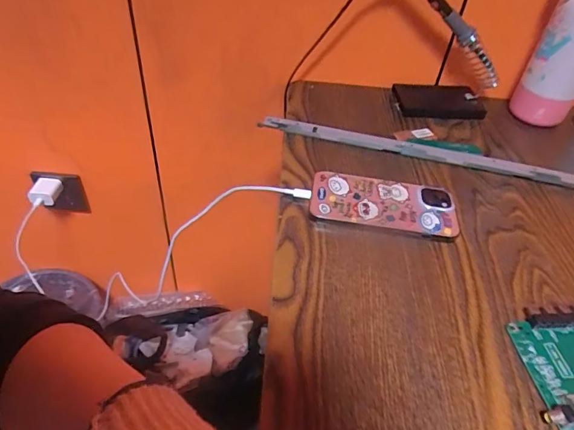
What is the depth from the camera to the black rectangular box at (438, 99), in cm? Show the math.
Opposite edges: (396, 100), (483, 103)
True span across the view ≈ 11.8 cm
Apparent span = sqrt((483 - 396)^2 + (103 - 100)^2) = 87 px
Focal length ≈ 430 px
Distance = focal length * true span / apparent span = 430 * 11.8 / 87 = 58.3 cm
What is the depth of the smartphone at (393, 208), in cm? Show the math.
Opposite edges: (311, 193), (456, 214)
True span across the view ≈ 14.8 cm
Apparent span = sqrt((456 - 311)^2 + (214 - 193)^2) = 147 px
Distance = focal length * true span / apparent span = 430 * 14.8 / 147 = 43.3 cm
